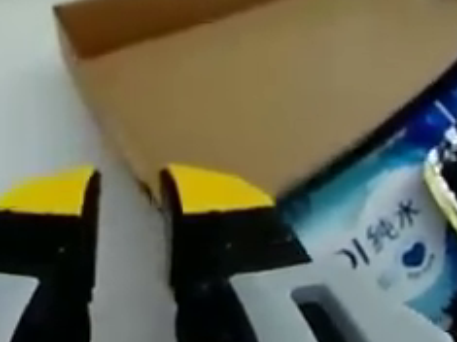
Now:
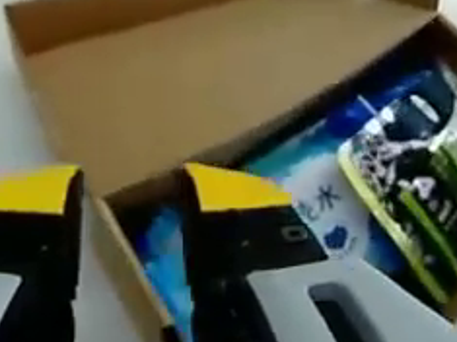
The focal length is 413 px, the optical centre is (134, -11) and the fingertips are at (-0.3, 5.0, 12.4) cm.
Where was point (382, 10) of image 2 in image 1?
[447, 7]
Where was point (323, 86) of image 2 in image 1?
[402, 92]
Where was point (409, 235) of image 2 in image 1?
out of view
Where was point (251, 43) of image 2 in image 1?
[322, 44]
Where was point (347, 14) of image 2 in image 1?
[412, 10]
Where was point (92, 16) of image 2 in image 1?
[147, 15]
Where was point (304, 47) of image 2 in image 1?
[378, 49]
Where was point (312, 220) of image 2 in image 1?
[392, 238]
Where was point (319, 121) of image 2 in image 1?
[399, 130]
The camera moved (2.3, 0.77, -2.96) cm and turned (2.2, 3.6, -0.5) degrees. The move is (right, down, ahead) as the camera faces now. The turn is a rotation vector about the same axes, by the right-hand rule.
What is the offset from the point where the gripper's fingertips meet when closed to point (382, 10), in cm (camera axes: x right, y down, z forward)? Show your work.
In image 1: (447, 7)
Lens distortion: too large to triangulate
Depth by eye ≈ 28.6 cm
Right of the camera ≈ 19.7 cm
Down from the camera ≈ 1.7 cm
From the fingertips = (right, down, depth) − fingertips = (19.7, 1.7, 28.6) − (-0.3, 5.0, 12.4) = (20.0, -3.3, 16.2) cm
If I closed now, would that point be between the fingertips? no
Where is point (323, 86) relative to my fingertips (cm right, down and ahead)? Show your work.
In image 1: (402, 92)
Lens distortion: too large to triangulate
Depth by eye ≈ 20.4 cm
Right of the camera ≈ 10.3 cm
Down from the camera ≈ 5.3 cm
From the fingertips = (right, down, depth) − fingertips = (10.3, 5.3, 20.4) − (-0.3, 5.0, 12.4) = (10.6, 0.3, 8.0) cm
If I closed now, would that point be between the fingertips? no
